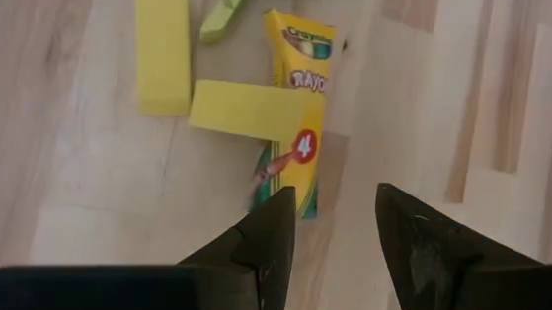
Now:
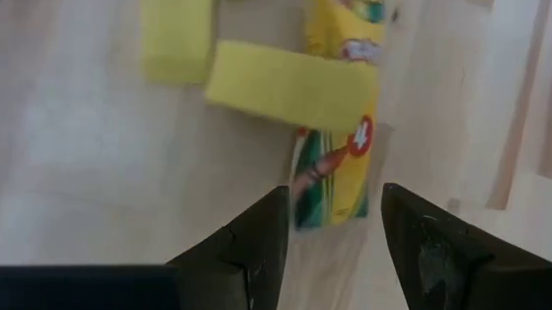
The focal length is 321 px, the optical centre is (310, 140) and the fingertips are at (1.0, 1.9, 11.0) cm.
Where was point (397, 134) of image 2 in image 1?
[353, 141]
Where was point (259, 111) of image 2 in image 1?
[229, 131]
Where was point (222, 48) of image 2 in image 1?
[199, 86]
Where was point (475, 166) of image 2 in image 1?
[430, 165]
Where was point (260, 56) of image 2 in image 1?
[229, 90]
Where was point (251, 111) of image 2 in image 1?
[223, 132]
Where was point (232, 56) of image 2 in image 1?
[207, 91]
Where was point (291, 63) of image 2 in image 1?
[253, 93]
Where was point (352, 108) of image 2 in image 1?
[294, 126]
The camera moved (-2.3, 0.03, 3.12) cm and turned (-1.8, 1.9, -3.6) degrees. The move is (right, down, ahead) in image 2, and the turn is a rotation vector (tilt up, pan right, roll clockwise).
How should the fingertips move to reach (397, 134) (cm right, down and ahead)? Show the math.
Match in image 1: (353, 141)
Lens distortion: small
With the camera's turn undone = (353, 141) rotated by (1.8, -1.9, 3.6) degrees = (342, 133)
Shift in x = 342 - 397 = -55 px
Pixels from centre = 342 - 310 = 32 px
Depth = (focal length · move right - pixels from centre · move ahead) / shift = (321 · (-2.3) - 32 · 3.12) / (-55) = (-738.3 - 99.84) / (-55) = -838.14 / (-55) = 15.2 cm
Right of the camera = (x - centre x) · depth / focal length = (397 - 310) · 15.2 / 321 = 4.1 cm
Down from the camera = (y - centre y) · depth / focal length = (134 - 140) · 15.2 / 321 = -0.3 cm
Offset = (right, down, depth) - fingertips = (4.1, -0.3, 15.2) - (1.0, 1.9, 11.0) = (3.1, -2.2, 4.2) cm
Would closing now pinch that exact spot? no
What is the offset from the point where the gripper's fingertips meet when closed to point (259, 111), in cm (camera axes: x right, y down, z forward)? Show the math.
Match in image 1: (229, 131)
Lens distortion: small
With the camera's turn undone = (229, 131) rotated by (1.8, -1.9, 3.6) degrees = (218, 115)
Shift in x = 218 - 259 = -41 px
Pixels from centre = 218 - 310 = -92 px
Depth = (focal length · move right - pixels from centre · move ahead) / shift = (321 · (-2.3) - (-92) · 3.12) / (-41) = (-738.3 - (-287.04)) / (-41) = -451.26 / (-41) = 11.0 cm
Right of the camera = (x - centre x) · depth / focal length = (259 - 310) · 11.0 / 321 = -1.7 cm
Down from the camera = (y - centre y) · depth / focal length = (111 - 140) · 11.0 / 321 = -1.0 cm
Offset = (right, down, depth) - fingertips = (-1.7, -1.0, 11.0) - (1.0, 1.9, 11.0) = (-2.7, -2.9, 0.0) cm
Would closing now pinch that exact spot? no
